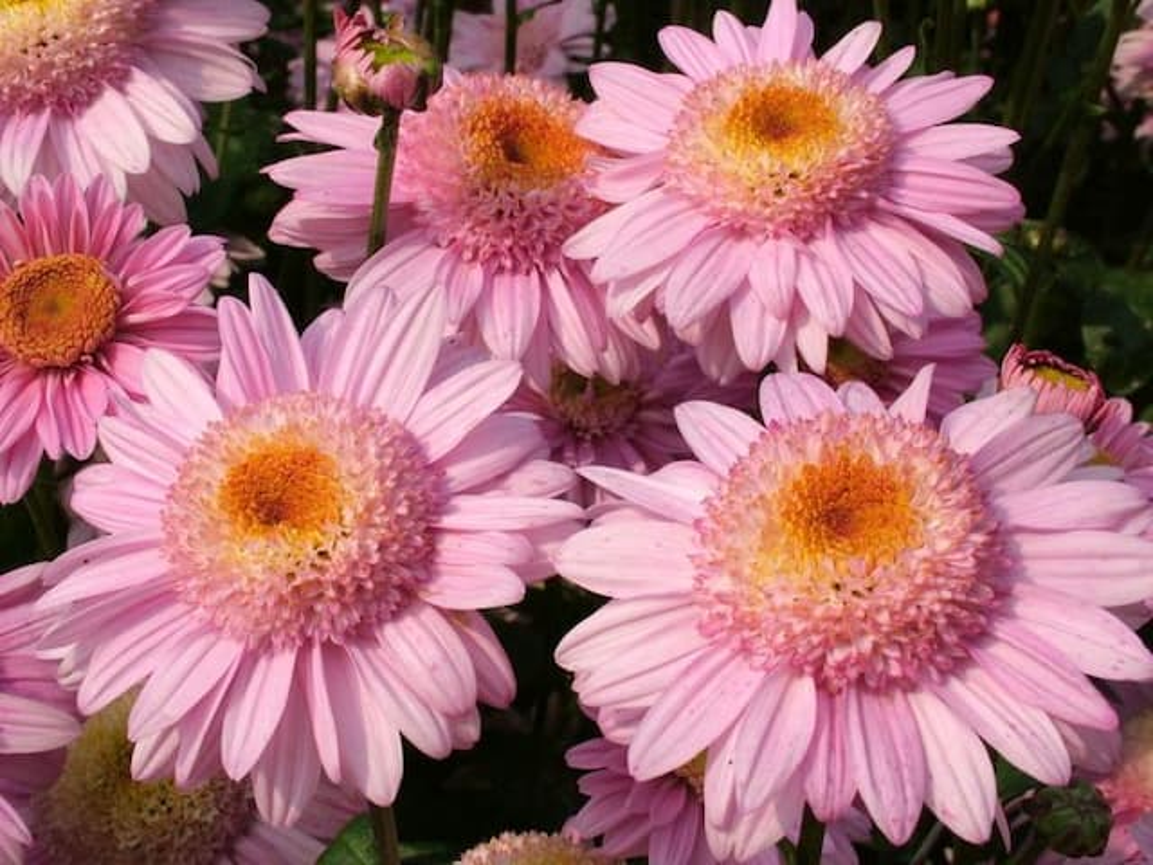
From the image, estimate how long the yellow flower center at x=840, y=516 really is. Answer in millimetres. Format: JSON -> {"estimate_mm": 20}
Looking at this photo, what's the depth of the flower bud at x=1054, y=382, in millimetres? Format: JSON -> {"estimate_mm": 406}
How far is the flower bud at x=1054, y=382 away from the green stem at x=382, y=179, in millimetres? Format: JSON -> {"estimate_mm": 112}
